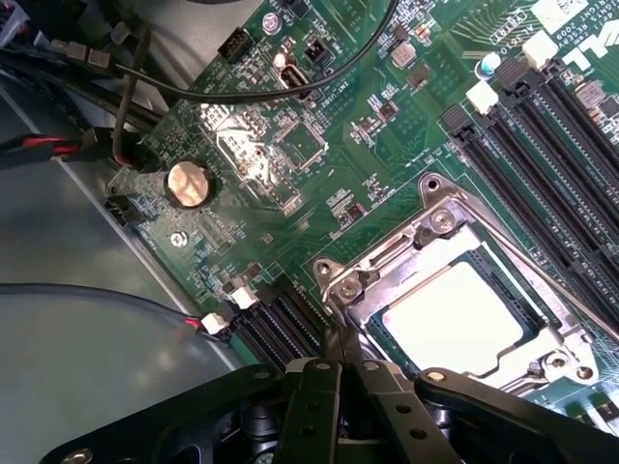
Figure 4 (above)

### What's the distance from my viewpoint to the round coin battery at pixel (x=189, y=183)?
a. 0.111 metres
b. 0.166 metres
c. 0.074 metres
b

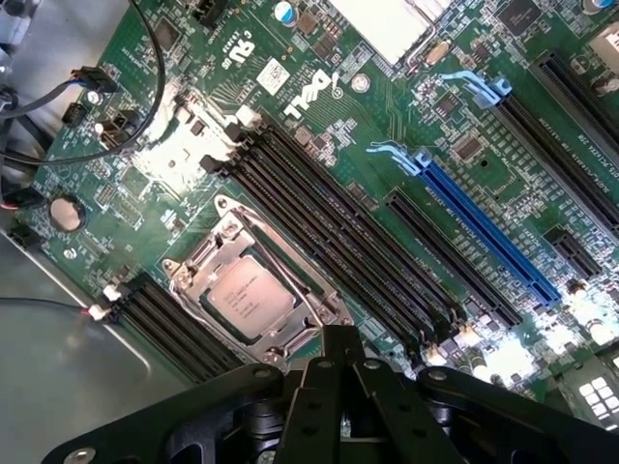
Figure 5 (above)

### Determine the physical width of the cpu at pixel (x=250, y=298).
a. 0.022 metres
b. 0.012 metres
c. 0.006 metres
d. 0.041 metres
d

